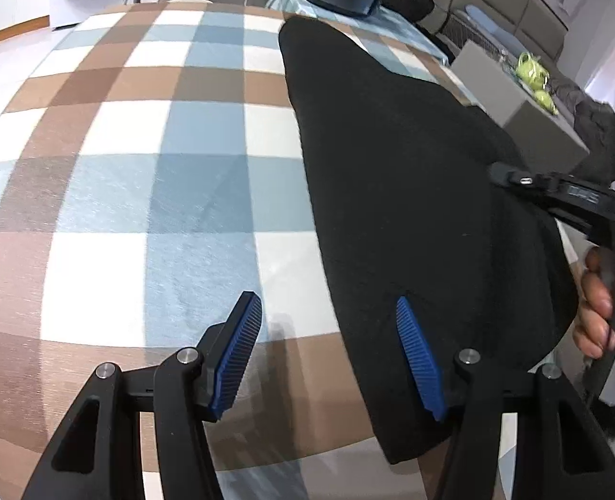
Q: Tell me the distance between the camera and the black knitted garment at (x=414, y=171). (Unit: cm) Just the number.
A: 20.0
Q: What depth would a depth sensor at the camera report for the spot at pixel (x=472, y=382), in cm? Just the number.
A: 6.2
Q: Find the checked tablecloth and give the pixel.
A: (x=122, y=171)
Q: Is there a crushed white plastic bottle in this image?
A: No.
